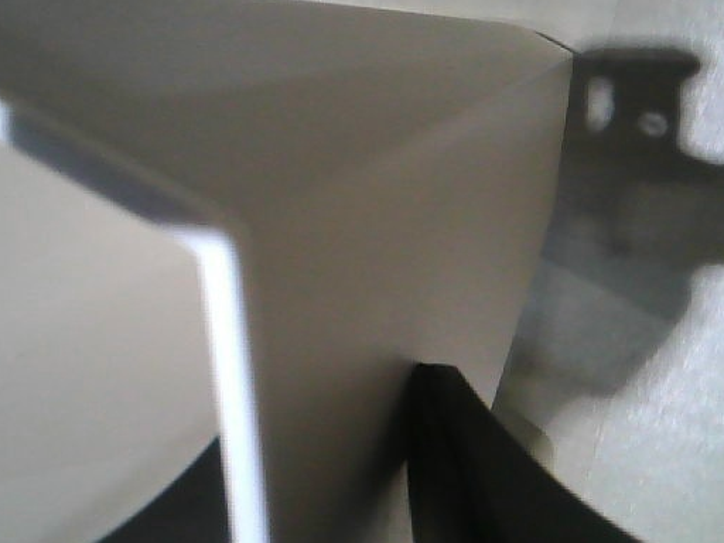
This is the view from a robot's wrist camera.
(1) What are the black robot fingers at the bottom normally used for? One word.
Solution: Gripping
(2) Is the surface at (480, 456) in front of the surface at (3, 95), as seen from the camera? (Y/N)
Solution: N
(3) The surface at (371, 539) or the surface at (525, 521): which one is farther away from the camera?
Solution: The surface at (371, 539)
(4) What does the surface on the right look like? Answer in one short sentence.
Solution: It is a light grey, speckled surface with a dark shadow on it.
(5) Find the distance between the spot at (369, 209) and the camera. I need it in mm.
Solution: 86mm
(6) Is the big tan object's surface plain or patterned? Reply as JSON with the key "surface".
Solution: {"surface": "plain"}
